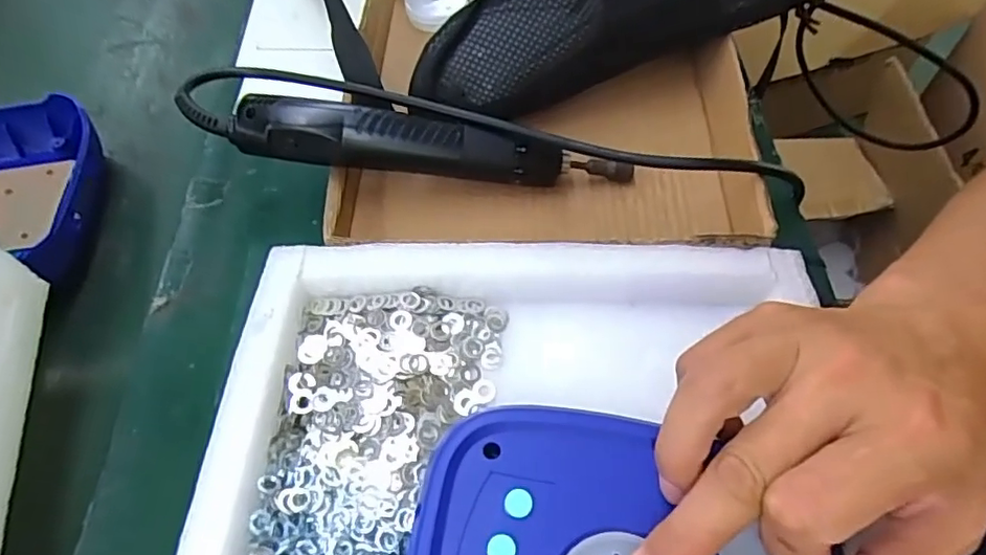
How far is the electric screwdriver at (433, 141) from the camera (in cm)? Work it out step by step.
Opposite edges: (231, 123), (634, 169)
True size parallel to the image plane ≈ 25.7 cm
Size in pixels = √((634 - 231)² + (169 - 123)²) = 406 px
Focal length ≈ 600 px
Distance = focal length × true size / size in pixels = 600 × 25.7 / 406 = 38.0 cm
